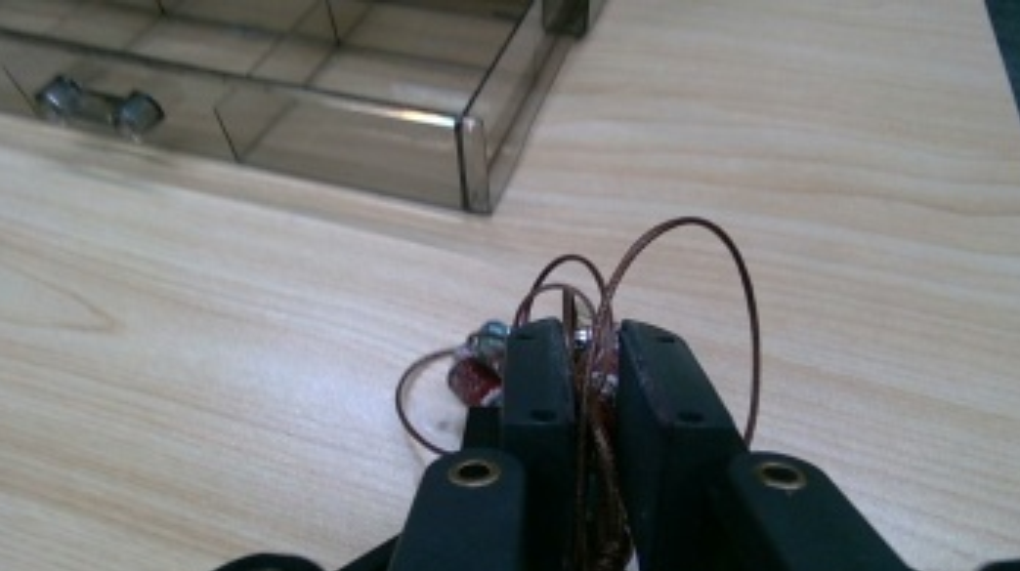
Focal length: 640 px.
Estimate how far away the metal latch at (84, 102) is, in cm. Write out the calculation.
True size ≈ 3.5 cm
Edge pixels: (37, 91), (160, 121)
Size in pixels = √((160 - 37)² + (121 - 91)²) = 127 px
Depth = focal length × true size / size in pixels = 640 × 3.5 / 127 = 17.6 cm
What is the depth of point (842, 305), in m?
0.16
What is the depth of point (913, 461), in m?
0.14
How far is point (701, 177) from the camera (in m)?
0.19
